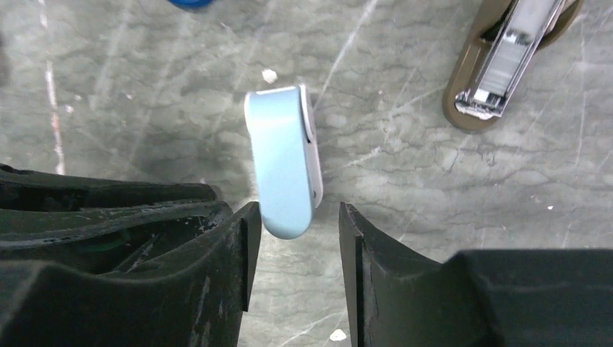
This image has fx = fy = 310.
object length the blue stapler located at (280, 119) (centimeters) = 6.3
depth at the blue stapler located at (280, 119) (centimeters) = 12.4
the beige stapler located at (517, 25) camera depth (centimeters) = 12.4
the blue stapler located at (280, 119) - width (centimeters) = 2.9
